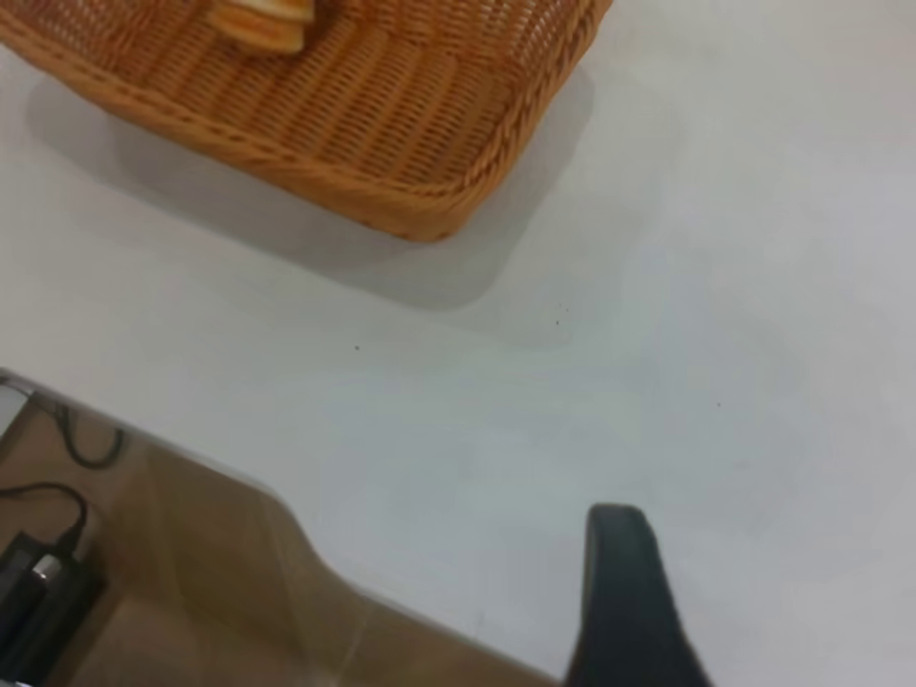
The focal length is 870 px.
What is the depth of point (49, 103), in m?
0.51
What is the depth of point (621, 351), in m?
0.46
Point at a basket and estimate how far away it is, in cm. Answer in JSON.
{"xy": [387, 115], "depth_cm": 50.2}
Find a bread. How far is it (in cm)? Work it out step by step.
Pixel: (265, 23)
Edges: (213, 27), (307, 27)
Apparent span = 307 - 213 = 94 px
True span: about 5.1 cm
Depth = focal length * true span / apparent span = 870 * 5.1 / 94 = 47.2 cm
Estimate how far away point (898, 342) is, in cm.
46.2
